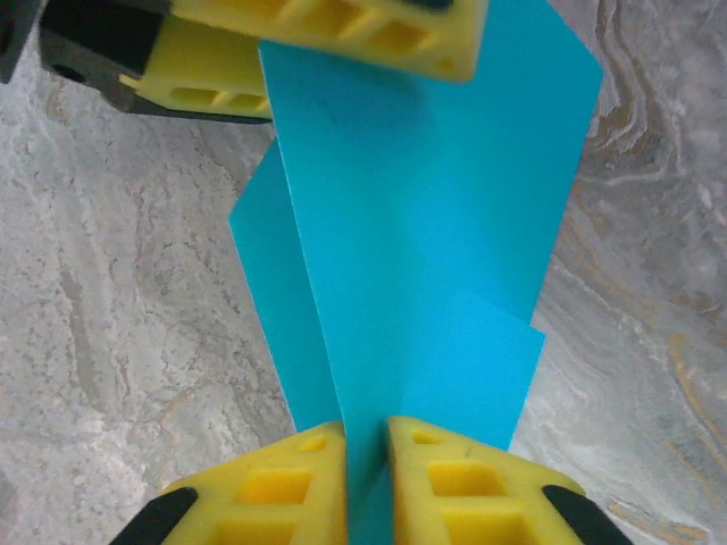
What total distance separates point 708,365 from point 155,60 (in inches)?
6.06

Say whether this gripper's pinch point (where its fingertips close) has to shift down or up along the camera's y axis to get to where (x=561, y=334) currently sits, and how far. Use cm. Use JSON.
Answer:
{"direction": "up", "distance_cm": 1.8}

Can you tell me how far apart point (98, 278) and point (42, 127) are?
0.067 metres

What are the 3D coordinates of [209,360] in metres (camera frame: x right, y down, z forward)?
(-0.045, 0.025, 0.128)

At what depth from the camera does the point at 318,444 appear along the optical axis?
8.1 cm

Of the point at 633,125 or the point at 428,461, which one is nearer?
the point at 428,461

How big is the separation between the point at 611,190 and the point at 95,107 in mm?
182

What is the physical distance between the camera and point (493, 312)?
0.122 meters

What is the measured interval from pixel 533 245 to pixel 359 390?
2.79 inches

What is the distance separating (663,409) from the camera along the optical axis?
0.118m

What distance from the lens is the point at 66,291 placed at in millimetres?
138

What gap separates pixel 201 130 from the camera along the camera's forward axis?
15.5 cm

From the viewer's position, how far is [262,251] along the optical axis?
0.133m

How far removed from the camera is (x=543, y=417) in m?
0.119

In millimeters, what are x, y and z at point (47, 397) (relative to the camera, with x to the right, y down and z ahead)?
(-92, 36, 127)

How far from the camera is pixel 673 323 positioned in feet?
0.412

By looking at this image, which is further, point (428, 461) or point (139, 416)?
point (139, 416)

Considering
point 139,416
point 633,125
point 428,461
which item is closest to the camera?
point 428,461

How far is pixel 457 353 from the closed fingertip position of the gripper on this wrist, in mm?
35

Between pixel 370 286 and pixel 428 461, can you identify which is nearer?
pixel 428 461

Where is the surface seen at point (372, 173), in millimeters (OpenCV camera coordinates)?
(2, -23, 104)

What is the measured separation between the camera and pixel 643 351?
0.404ft

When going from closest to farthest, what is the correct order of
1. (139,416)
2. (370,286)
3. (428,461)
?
(428,461)
(370,286)
(139,416)

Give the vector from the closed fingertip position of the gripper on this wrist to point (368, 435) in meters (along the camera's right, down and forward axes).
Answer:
(0.000, 0.000, 0.002)

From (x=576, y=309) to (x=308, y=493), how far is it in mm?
97

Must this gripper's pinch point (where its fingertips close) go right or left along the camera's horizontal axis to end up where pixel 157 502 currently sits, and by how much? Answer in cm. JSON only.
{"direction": "left", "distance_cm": 3.0}
